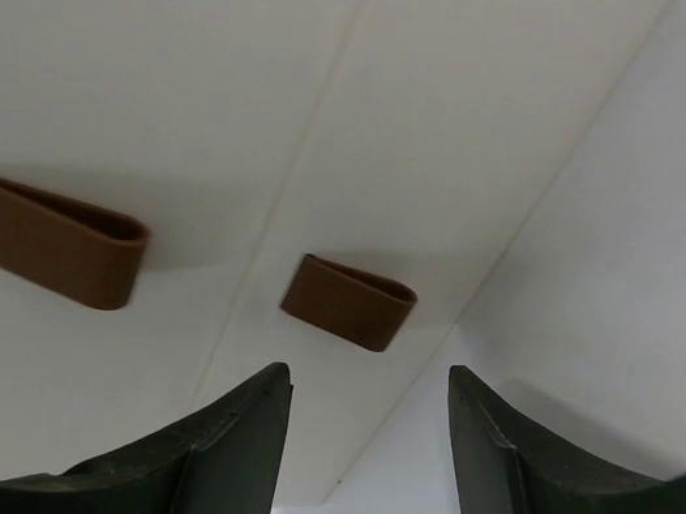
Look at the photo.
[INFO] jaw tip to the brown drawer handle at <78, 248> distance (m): 0.08
